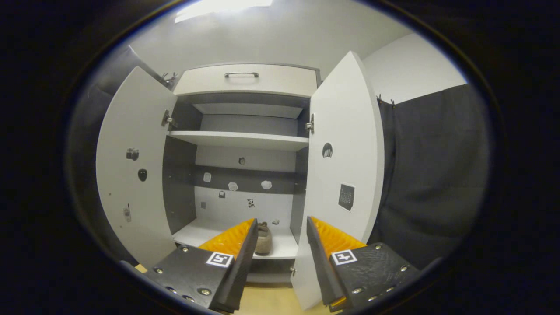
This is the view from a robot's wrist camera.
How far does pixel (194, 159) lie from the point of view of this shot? 0.586 m
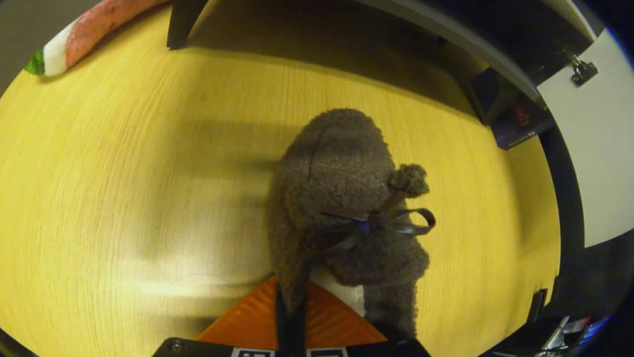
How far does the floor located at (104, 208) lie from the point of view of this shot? 0.130 m
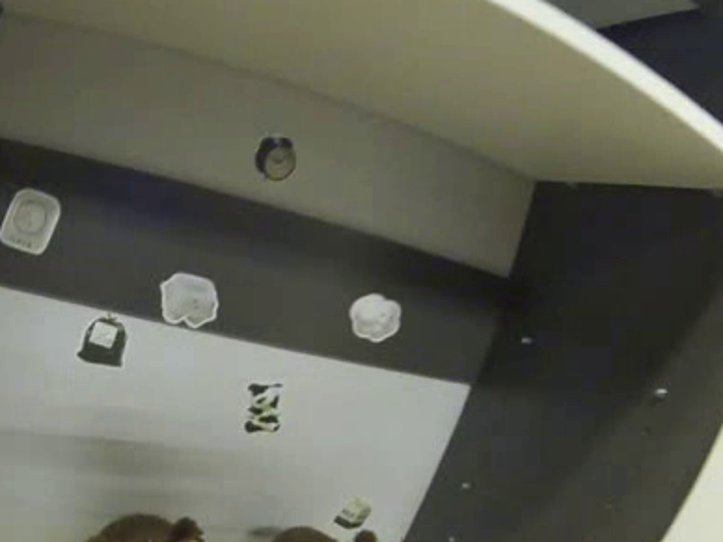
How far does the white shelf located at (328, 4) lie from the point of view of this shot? 0.275 m
